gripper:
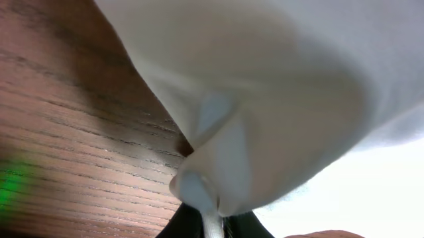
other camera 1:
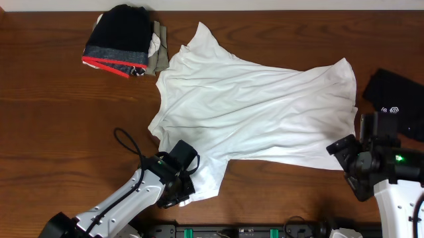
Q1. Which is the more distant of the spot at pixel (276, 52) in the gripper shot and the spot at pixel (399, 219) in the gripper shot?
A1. the spot at pixel (399, 219) in the gripper shot

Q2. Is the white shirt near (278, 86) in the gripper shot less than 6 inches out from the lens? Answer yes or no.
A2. yes

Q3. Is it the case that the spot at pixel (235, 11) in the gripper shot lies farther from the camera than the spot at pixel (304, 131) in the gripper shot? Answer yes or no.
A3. no

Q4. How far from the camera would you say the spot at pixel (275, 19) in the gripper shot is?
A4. around 2.2 inches

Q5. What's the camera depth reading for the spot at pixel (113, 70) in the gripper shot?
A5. around 2.4 inches

